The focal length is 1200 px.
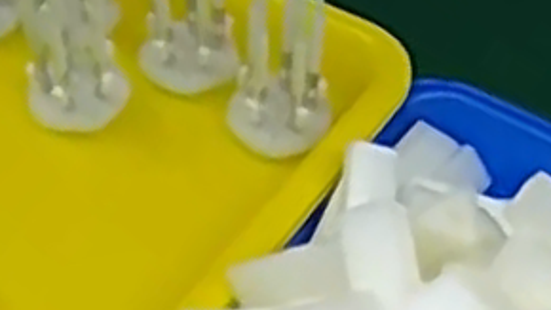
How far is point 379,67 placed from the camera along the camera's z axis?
441 mm

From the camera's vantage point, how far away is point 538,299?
0.32m

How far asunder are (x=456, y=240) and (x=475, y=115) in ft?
0.38

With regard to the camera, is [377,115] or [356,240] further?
[377,115]

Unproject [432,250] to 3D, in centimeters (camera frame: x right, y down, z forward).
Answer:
(4.4, 2.6, 33.9)

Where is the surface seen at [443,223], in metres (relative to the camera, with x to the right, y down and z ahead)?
(0.047, 0.019, 0.342)

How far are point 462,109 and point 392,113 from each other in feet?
0.09

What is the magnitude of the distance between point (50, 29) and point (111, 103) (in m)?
0.04

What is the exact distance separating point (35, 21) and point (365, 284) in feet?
0.58

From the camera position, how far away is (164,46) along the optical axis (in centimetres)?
45.6

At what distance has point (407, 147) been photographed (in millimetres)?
436

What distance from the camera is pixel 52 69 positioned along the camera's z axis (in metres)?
0.44

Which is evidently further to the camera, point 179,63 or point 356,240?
point 179,63

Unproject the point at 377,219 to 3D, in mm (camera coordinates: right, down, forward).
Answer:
(28, 18, 332)

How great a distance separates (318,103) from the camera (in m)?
0.44

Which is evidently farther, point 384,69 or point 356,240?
point 384,69

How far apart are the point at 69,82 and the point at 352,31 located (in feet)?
0.35

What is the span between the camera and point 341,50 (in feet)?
1.45

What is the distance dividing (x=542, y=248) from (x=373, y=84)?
0.429 ft

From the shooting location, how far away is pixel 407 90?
17.43 inches

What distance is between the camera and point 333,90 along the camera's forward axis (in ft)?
1.45
